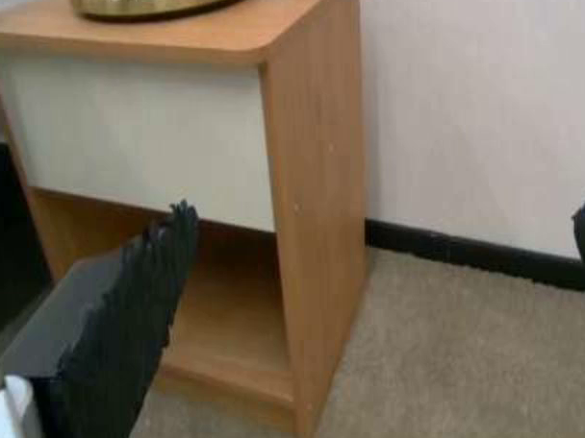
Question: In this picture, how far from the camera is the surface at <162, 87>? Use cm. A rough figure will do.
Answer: Roughly 52 cm.

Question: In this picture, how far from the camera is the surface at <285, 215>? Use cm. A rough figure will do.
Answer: Roughly 53 cm.

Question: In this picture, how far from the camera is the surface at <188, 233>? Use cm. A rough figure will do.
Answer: Roughly 12 cm.

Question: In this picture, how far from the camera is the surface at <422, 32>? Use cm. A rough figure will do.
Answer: Roughly 76 cm.

